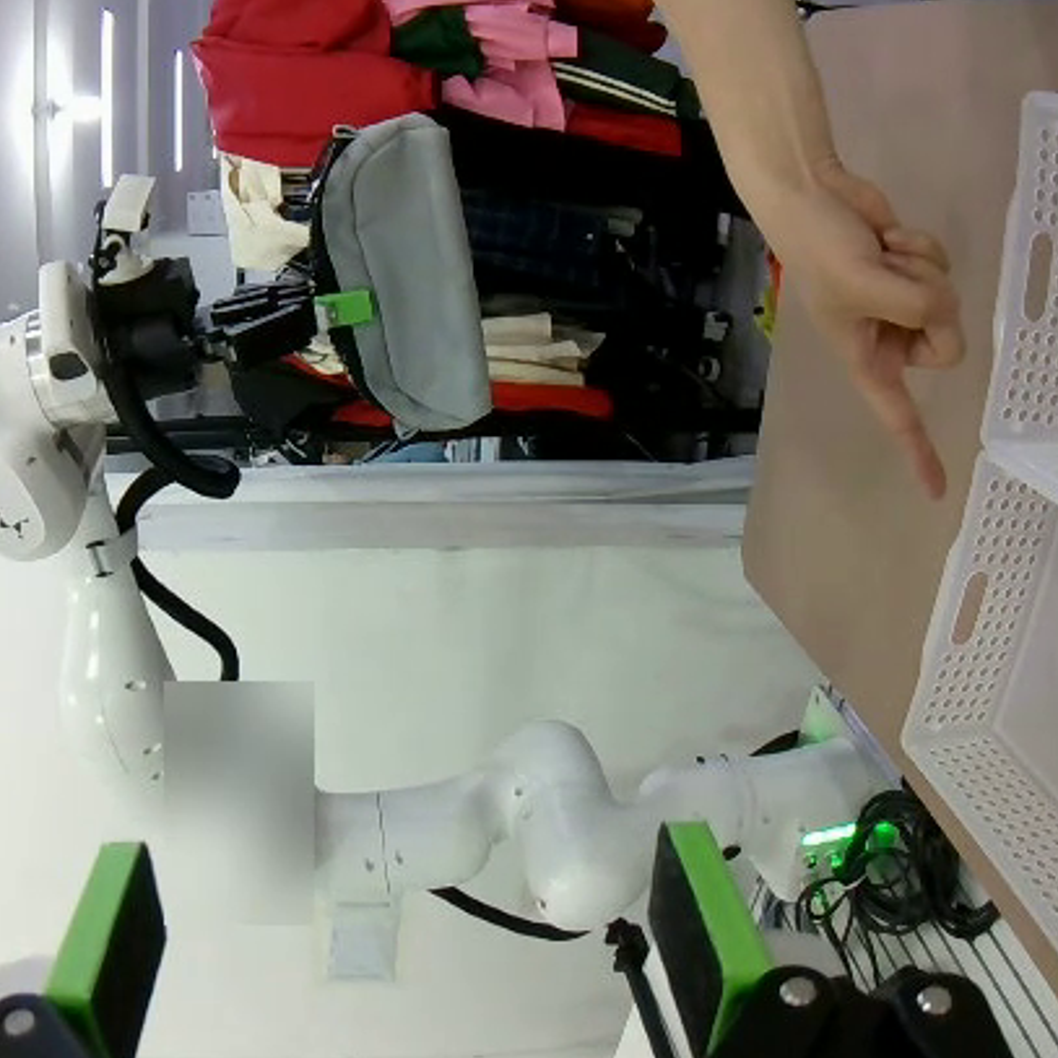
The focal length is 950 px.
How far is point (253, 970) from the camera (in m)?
2.391
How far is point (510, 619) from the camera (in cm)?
194.0
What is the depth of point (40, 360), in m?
0.574
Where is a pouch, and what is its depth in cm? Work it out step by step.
Location: (417, 271)
Edge pixels: (340, 290), (470, 265)
Size in the image = sqrt((470 - 340)**2 + (290 - 265)**2) = 132 px
Physical size ~ 8.7 cm
Distance from the camera = focal length * physical size / size in the image = 950 * 8.7 / 132 = 62.6 cm
